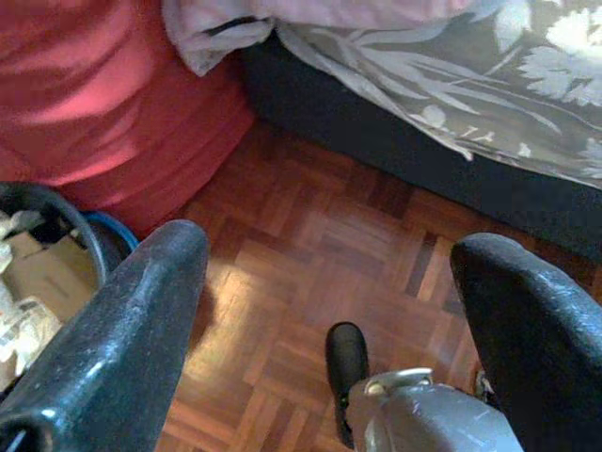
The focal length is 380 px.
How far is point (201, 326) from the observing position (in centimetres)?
65.6

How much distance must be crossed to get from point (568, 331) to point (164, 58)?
50.3 cm

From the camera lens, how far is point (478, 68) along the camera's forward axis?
381mm

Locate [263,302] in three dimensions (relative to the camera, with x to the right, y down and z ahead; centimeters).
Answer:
(-6.9, 13.9, 66.8)

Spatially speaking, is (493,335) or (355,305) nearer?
(493,335)

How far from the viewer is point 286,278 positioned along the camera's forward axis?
67.9cm

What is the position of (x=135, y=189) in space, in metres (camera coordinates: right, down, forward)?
(-0.231, -0.048, 0.520)

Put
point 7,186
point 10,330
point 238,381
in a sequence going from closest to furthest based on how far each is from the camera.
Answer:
point 7,186 → point 10,330 → point 238,381

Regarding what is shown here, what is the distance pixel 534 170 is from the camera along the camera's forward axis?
483 mm

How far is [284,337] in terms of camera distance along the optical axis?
2.145 ft

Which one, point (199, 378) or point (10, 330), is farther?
point (199, 378)

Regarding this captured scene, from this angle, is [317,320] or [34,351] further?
[317,320]

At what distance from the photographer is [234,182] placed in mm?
713

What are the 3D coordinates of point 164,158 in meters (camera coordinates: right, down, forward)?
(-0.196, -0.093, 0.533)

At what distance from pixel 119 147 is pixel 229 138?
24.7 cm

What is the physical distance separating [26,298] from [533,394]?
0.579 metres

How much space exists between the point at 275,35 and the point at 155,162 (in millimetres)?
235

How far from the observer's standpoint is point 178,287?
7.6 centimetres

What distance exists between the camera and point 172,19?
0.440m

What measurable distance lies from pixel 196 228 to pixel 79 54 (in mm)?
343

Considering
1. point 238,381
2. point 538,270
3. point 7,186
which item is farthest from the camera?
point 238,381

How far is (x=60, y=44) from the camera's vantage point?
12.77 inches

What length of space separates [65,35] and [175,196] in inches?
12.63
